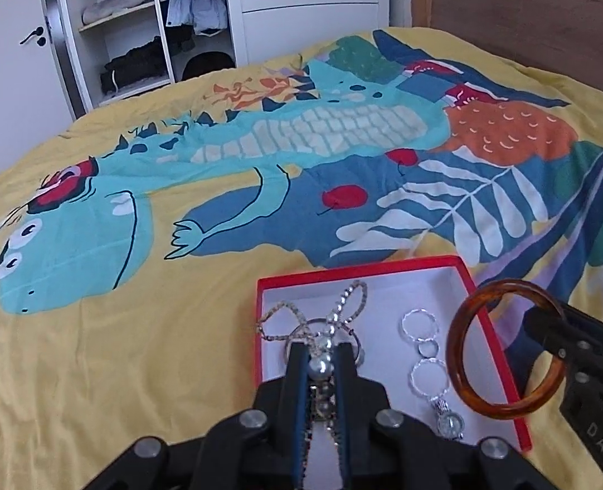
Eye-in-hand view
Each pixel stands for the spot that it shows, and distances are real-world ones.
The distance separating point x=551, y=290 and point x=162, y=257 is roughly 0.463 meters.
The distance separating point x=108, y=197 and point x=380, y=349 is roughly 0.513 meters.
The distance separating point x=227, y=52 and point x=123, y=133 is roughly 1.227 meters.
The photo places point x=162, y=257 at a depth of 0.410 meters.
